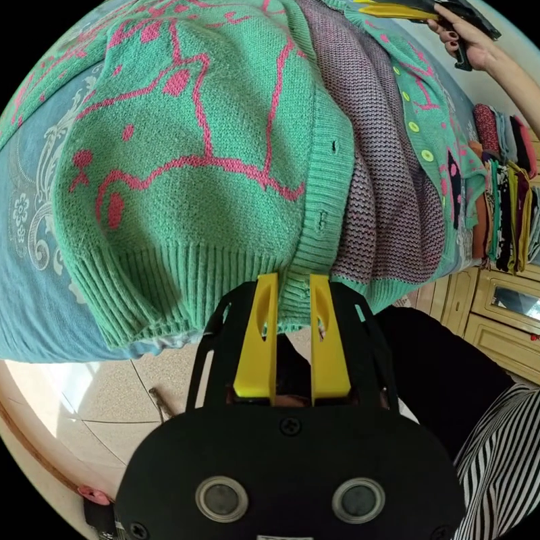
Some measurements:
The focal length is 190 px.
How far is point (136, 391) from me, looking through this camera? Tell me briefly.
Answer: Approximately 27 inches.
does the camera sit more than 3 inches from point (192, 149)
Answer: Yes.
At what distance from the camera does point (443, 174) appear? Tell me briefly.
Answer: Maybe 8 inches.
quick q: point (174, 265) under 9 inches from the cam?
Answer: Yes.
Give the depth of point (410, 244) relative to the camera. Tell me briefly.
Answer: 8 inches, roughly.
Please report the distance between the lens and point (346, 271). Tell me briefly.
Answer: I'd estimate 6 inches.
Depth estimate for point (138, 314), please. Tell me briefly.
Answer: Maybe 5 inches.
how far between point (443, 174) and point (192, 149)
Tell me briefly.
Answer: approx 14 inches
